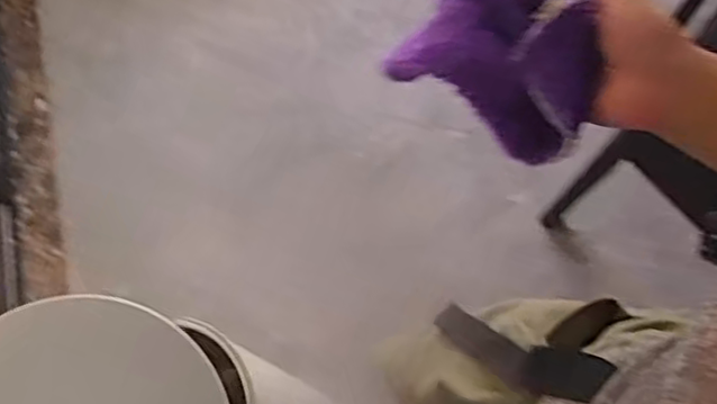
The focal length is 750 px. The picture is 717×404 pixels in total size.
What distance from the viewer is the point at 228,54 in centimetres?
151.1

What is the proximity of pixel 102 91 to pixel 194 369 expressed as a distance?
1.27 meters

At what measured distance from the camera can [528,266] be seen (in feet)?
4.52

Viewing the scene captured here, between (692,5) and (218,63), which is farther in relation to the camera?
(218,63)

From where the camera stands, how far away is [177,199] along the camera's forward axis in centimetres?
137.8

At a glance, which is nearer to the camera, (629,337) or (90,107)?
(629,337)

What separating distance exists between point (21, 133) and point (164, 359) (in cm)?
128.7

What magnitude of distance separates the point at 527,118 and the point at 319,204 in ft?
3.06

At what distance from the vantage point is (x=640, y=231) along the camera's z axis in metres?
1.38

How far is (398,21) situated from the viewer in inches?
58.86

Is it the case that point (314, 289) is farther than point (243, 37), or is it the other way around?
point (243, 37)

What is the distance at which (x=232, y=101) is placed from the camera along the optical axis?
58.08 inches

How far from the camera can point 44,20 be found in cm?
151.3

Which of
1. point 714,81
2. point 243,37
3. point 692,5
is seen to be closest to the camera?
point 714,81

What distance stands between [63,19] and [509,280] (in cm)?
104.5

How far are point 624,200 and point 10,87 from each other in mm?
1196

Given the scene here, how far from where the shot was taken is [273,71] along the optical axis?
4.913ft

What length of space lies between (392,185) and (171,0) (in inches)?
24.84

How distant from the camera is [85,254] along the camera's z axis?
4.424 feet

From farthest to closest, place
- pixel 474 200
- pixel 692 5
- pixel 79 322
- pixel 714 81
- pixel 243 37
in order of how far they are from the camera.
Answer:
1. pixel 243 37
2. pixel 474 200
3. pixel 692 5
4. pixel 714 81
5. pixel 79 322

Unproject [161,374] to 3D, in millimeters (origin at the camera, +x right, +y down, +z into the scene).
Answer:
(-86, 74, 321)

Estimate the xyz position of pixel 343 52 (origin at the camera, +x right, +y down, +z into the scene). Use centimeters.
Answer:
(-3.2, -30.3, 150.7)

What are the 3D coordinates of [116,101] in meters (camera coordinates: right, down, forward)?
(-0.491, -0.202, 1.468)
